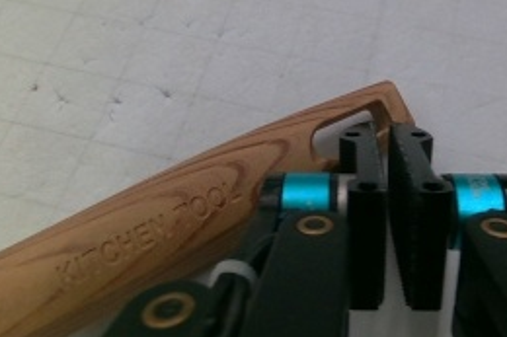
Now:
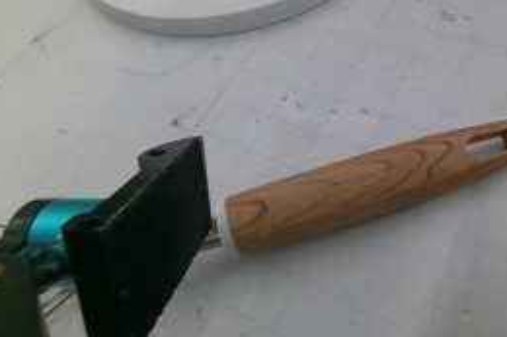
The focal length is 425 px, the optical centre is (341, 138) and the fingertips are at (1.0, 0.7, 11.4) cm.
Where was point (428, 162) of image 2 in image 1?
[250, 181]
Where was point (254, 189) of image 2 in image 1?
out of view
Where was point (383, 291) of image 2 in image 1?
out of view
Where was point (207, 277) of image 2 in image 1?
out of view
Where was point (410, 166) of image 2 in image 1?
[221, 193]
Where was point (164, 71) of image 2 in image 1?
out of view
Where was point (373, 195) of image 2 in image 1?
[162, 254]
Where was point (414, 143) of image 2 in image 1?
[229, 148]
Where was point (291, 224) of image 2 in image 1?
out of view
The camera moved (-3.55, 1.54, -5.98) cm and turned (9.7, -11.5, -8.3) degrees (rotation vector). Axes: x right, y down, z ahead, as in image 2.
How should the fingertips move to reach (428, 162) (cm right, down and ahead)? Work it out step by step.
Same point in image 1: (250, 181)
Lens distortion: small
Without the rotation = (250, 181) rotated by (-9.7, 11.5, 8.3) degrees = (325, 246)
Disparity in x = 325 − 428 = -103 px
Pixels from centre = 325 − 341 = -16 px
Depth = (focal length × move right − pixels from centre × move ahead) / disparity = (425 × (-3.55) − (-16) × (-5.98)) / (-103) = (-1508.75 − 95.68) / (-103) = -1604.43 / (-103) = 15.6 cm
Right of the camera = (x − centre x) × depth / focal length = (428 − 341) × 15.6 / 425 = 3.2 cm
Down from the camera = (y − centre y) × depth / focal length = (162 − 138) × 15.6 / 425 = 0.9 cm
Offset = (right, down, depth) − fingertips = (3.2, 0.9, 15.6) − (1.0, 0.7, 11.4) = (2.2, 0.2, 4.2) cm
Between the fingers? no
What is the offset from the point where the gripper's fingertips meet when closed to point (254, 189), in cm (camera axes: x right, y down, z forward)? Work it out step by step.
Same point in image 1: out of view, so can't triangulate
Estimated depth ≈ 15.3 cm
Right of the camera = (x − centre x) × depth / focal length = (254 − 341) × 15.3 / 425 = -3.1 cm
Down from the camera = (y − centre y) × depth / focal length = (189 − 138) × 15.3 / 425 = 1.8 cm
Offset = (right, down, depth) − fingertips = (-3.1, 1.8, 15.3) − (1.0, 0.7, 11.4) = (-4.1, 1.1, 3.9) cm
Between the fingers? no
